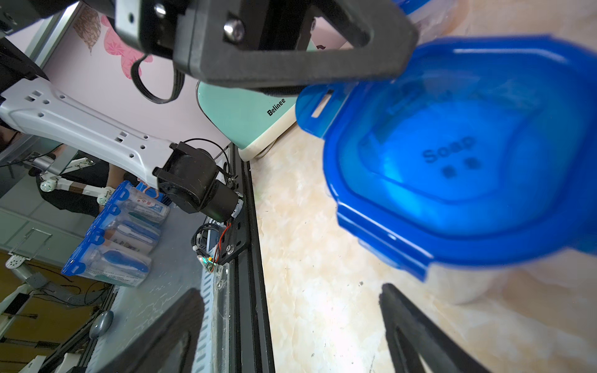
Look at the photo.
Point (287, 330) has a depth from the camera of 23 centimetres.
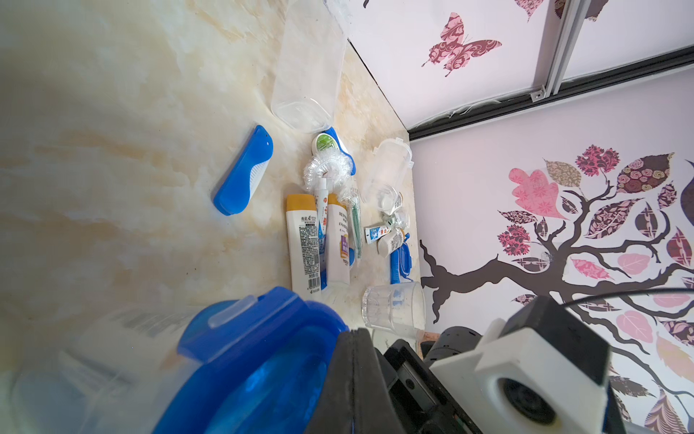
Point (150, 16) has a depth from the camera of 18 centimetres.
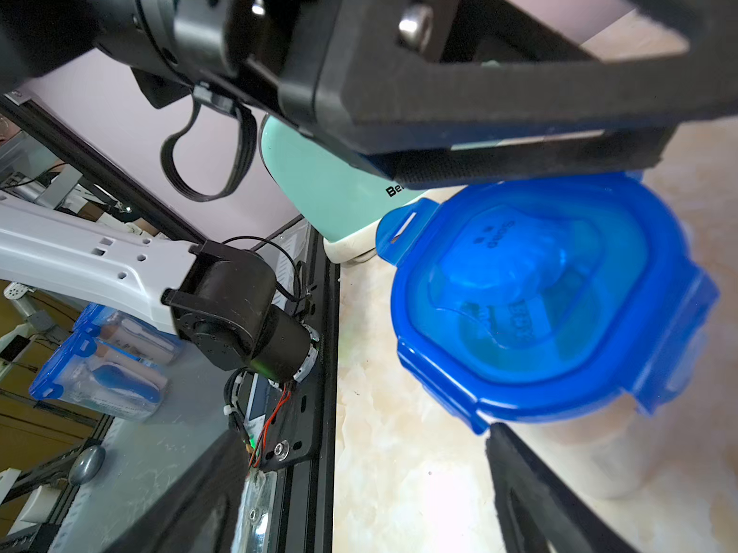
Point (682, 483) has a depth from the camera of 16 centimetres.
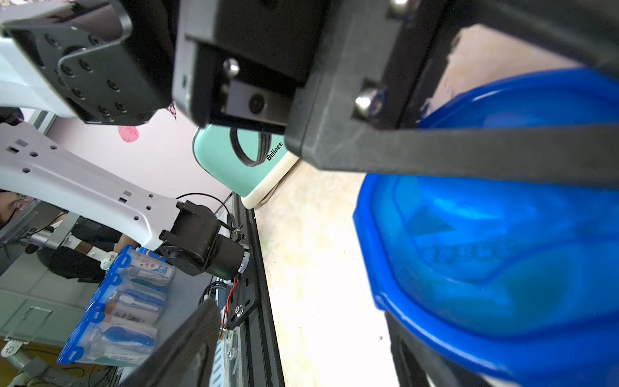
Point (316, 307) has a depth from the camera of 26 centimetres.
